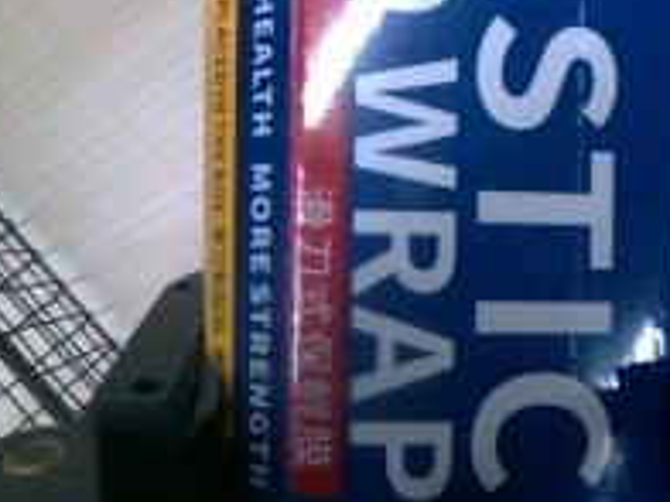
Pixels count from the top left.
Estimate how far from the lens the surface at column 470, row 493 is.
0.074 m
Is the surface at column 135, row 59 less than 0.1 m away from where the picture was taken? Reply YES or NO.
NO
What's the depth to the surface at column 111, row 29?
0.248 m
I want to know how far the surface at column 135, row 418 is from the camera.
0.071 m
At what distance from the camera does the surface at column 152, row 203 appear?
0.249 m
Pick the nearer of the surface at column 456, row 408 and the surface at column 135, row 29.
The surface at column 456, row 408
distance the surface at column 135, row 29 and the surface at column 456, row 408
0.210 m
